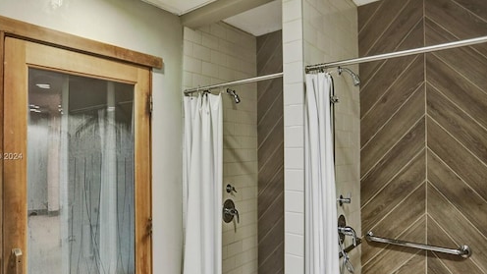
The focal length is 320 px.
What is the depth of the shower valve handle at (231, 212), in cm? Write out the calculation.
Edges: (229, 198), (229, 223)
Actual size ≈ 22.1 cm
Size in the image = 223 - 198 = 25 px
Distance = focal length * actual size / size in the image = 320 * 22.1 / 25 = 282.9 cm
